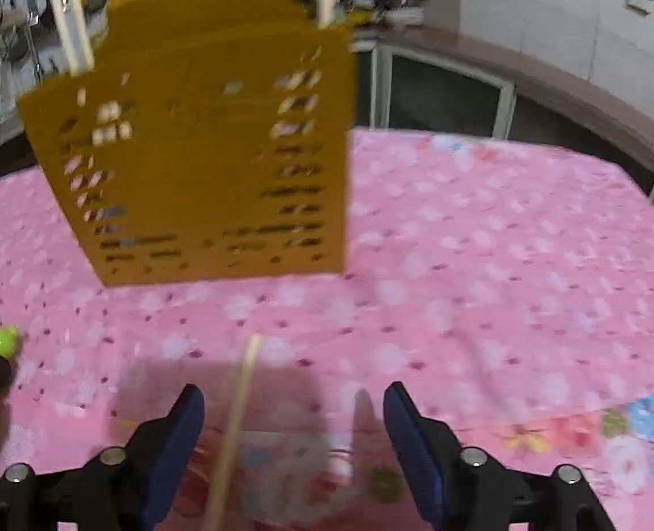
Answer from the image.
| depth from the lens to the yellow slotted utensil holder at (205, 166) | 0.14 m |
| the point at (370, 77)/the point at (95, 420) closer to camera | the point at (95, 420) |
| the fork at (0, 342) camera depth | 0.13 m |
